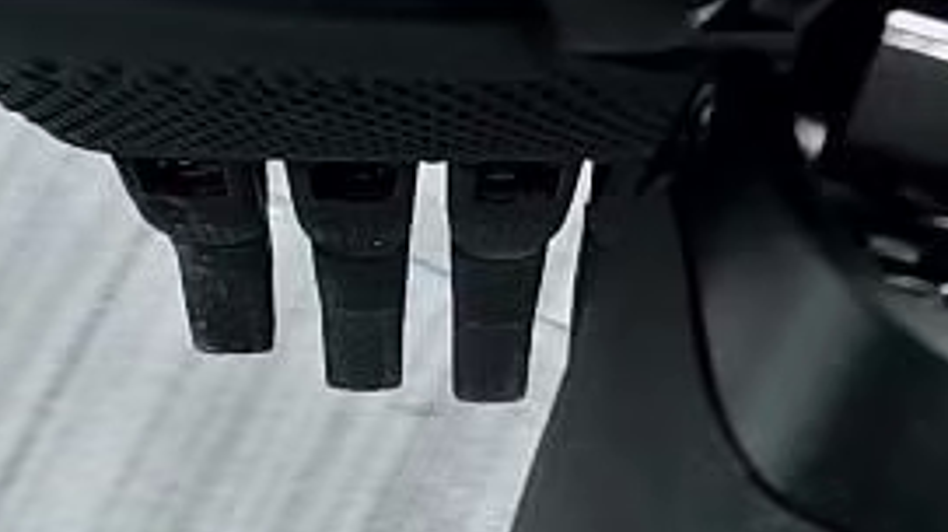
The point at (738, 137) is 53 cm above the floor.
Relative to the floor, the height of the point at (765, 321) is 53 cm.
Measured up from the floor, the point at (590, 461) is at 51 cm.
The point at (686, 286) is 53 cm above the floor.
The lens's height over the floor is 60 cm.
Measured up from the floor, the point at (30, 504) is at 0 cm.
